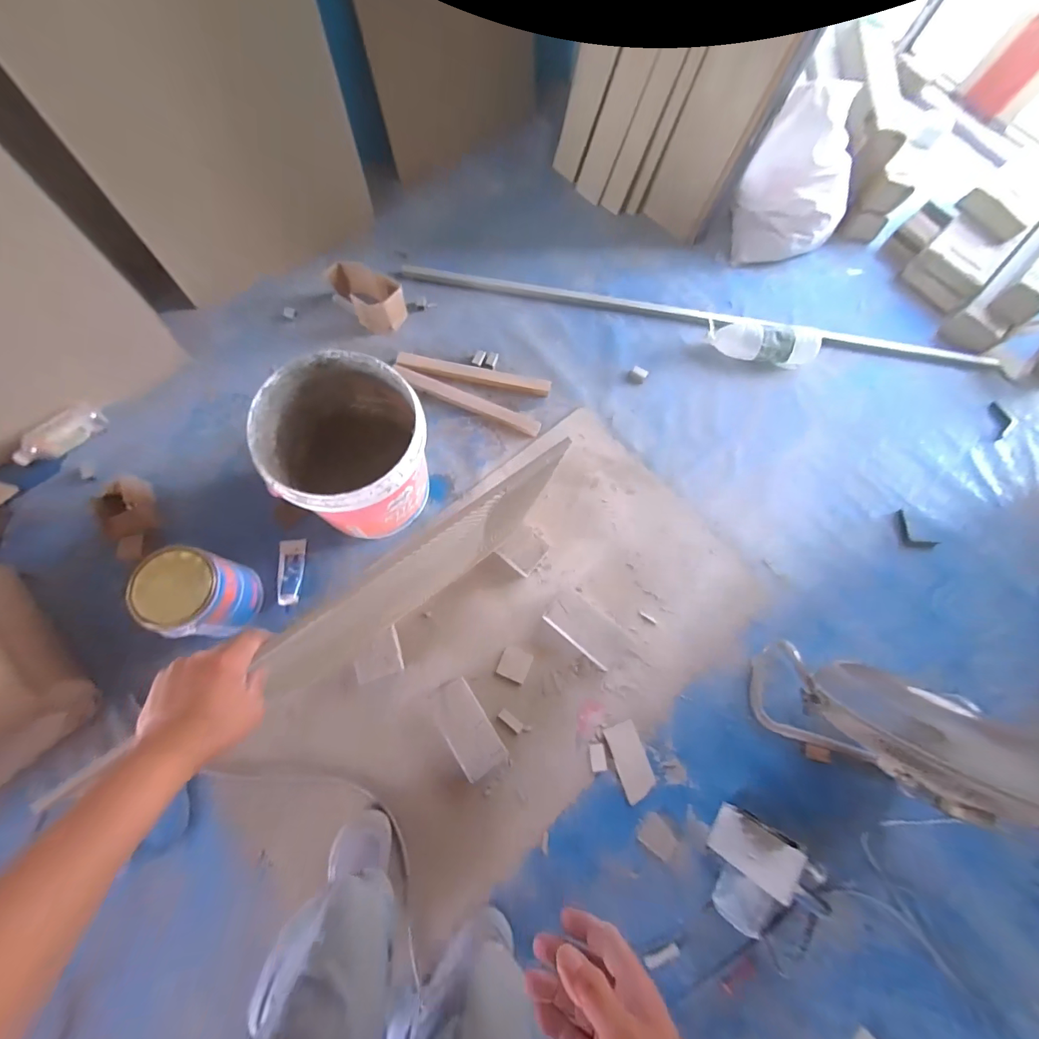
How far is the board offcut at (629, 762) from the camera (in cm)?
100.9
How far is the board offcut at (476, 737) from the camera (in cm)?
97.9
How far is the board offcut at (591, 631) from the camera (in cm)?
106.4
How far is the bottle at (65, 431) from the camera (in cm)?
110.8
